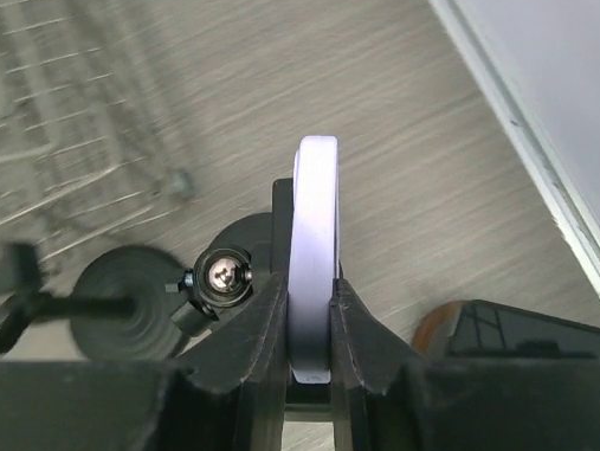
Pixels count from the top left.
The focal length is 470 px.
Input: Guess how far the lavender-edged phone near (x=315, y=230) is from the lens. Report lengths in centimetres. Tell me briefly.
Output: Seen from the camera, the lavender-edged phone near (x=315, y=230) lies at a depth of 13.0 cm.
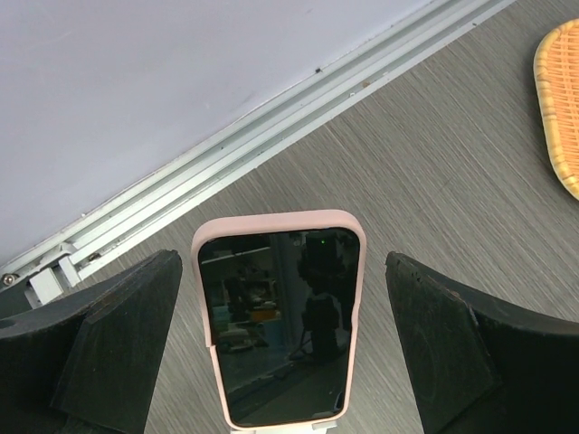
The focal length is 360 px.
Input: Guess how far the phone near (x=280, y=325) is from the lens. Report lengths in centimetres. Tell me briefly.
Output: Seen from the camera, the phone near (x=280, y=325) lies at a depth of 17.0 cm.
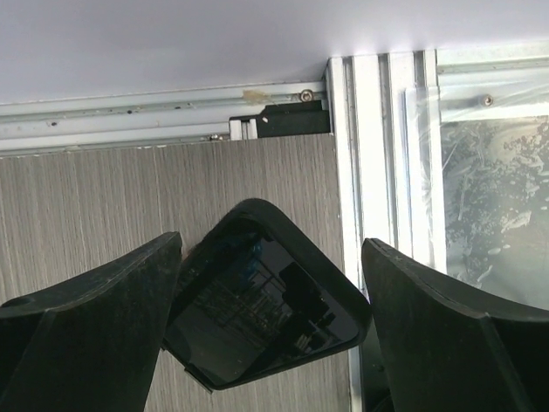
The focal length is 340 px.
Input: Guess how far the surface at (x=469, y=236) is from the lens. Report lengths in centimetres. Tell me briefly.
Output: Seen from the camera, the surface at (x=469, y=236) lies at a depth of 28.7 cm.
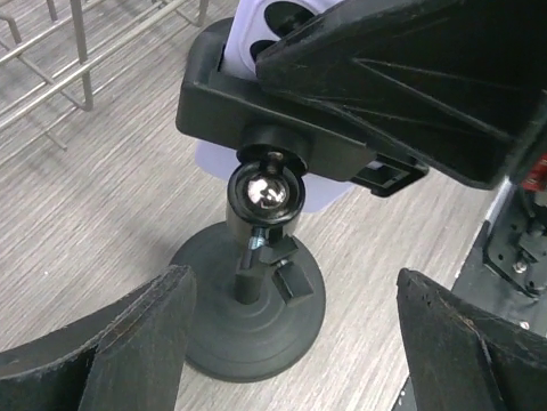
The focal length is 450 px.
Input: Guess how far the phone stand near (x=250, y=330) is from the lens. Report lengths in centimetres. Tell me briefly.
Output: Seen from the camera, the phone stand near (x=250, y=330) lies at a depth of 29.7 cm.
